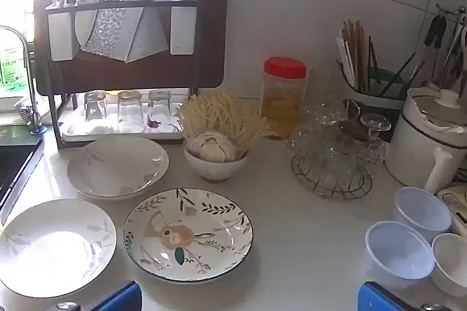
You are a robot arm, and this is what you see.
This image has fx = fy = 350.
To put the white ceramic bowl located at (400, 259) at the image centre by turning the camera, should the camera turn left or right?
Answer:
right
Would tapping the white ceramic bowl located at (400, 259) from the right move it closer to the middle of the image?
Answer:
yes
